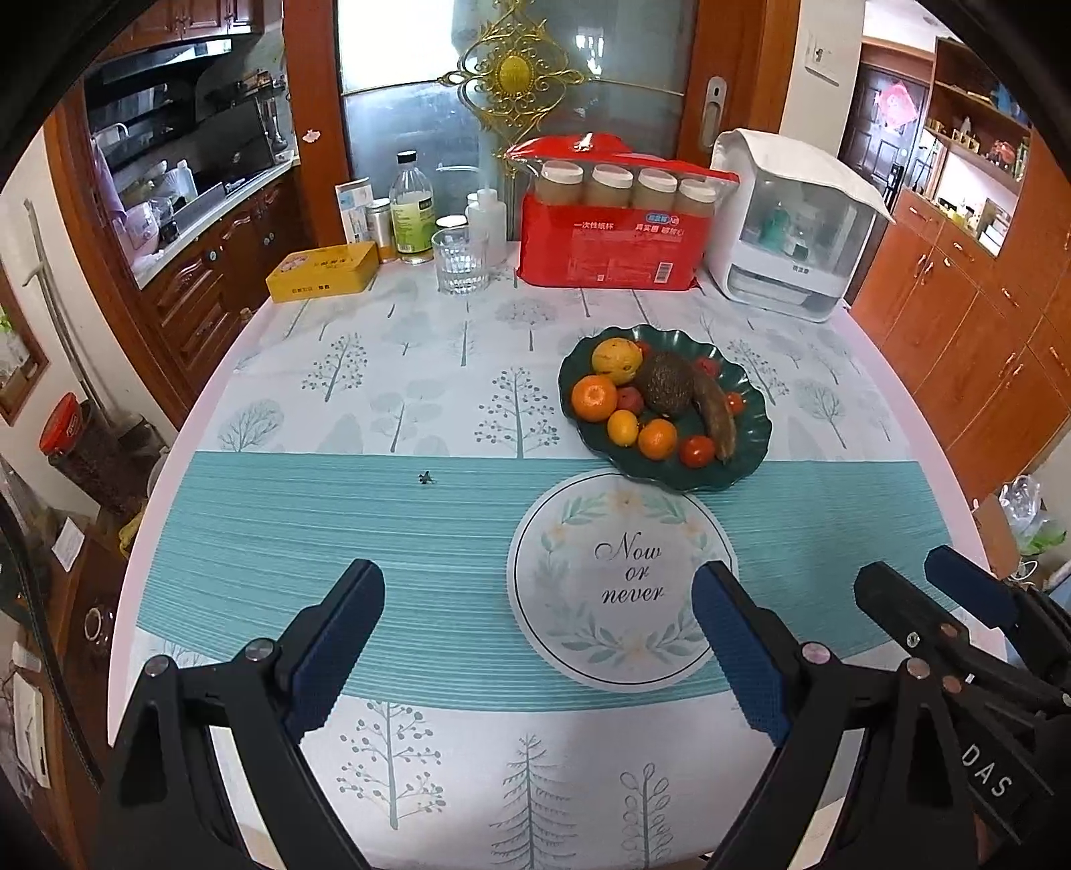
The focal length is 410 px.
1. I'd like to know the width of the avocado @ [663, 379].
The avocado @ [663, 379]: about 2.4 inches.
